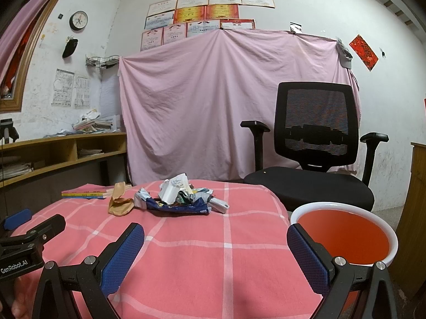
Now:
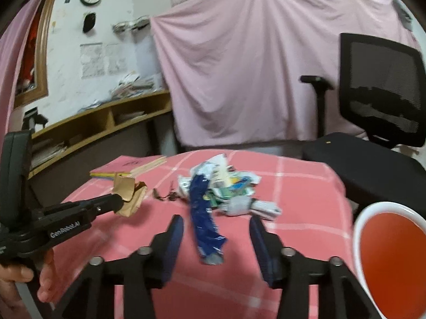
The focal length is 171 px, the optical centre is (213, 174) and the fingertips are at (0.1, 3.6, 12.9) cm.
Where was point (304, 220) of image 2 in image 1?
[247, 209]
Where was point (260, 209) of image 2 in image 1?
[215, 203]
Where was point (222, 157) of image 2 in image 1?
[185, 175]
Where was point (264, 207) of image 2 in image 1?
[218, 202]
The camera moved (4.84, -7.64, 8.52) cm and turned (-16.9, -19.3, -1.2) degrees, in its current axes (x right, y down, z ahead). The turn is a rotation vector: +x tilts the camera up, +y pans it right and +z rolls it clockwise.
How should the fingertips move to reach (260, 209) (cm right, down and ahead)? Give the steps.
In image 1: (215, 203)
Lens distortion: small
Corrected for the turn = (215, 203) rotated by (16.9, 19.3, 1.2) degrees = (275, 153)
Parallax in y = 153 - 209 = -56 px
Pixels from centre = 153 - 174 = -21 px
Depth = (focal length × move down - pixels from centre × move ahead) / parallax = (171 × (-7.64) - (-21) × 8.52) / (-56) = (-1306.44 - (-178.92)) / (-56) = -1127.52 / (-56) = 20.1 cm
Right of the camera ≈ 5.8 cm
Down from the camera ≈ 4.4 cm
Offset = (right, down, depth) - fingertips = (5.8, 4.4, 20.1) - (0.1, 3.6, 12.9) = (5.7, 0.8, 7.2) cm
Between the fingers? no
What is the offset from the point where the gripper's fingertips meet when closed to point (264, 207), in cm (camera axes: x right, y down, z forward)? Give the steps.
In image 1: (218, 202)
Lens distortion: small
Corrected for the turn = (218, 202) rotated by (16.9, 19.3, 1.2) degrees = (279, 152)
Parallax in y = 152 - 207 = -55 px
Pixels from centre = 152 - 174 = -22 px
Depth = (focal length × move down - pixels from centre × move ahead) / parallax = (171 × (-7.64) - (-22) × 8.52) / (-55) = (-1306.44 - (-187.44)) / (-55) = -1119 / (-55) = 20.3 cm
Right of the camera ≈ 6.4 cm
Down from the camera ≈ 4.2 cm
Offset = (right, down, depth) - fingertips = (6.4, 4.2, 20.3) - (0.1, 3.6, 12.9) = (6.3, 0.6, 7.4) cm
Between the fingers? no
